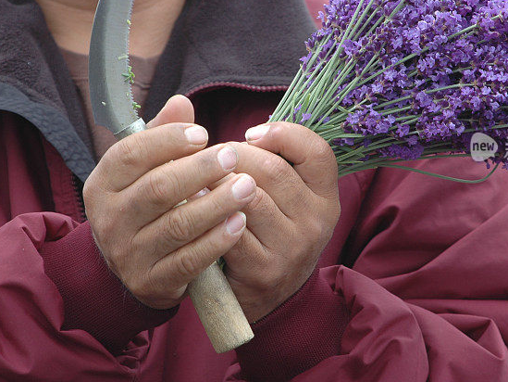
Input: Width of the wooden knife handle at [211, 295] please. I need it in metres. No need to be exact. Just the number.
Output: 0.02
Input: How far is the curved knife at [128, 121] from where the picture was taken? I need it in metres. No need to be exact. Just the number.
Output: 0.72
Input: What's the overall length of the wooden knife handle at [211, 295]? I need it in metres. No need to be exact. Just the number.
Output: 0.14
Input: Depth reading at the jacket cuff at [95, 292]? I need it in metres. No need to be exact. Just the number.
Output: 0.74
